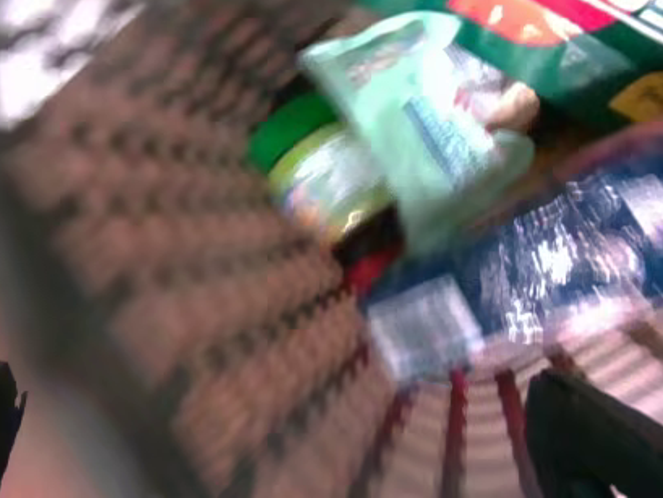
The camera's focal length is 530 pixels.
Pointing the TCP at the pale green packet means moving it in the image up.
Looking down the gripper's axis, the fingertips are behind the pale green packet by 8.2 in.
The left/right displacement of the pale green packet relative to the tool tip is 2.4 in to the right.
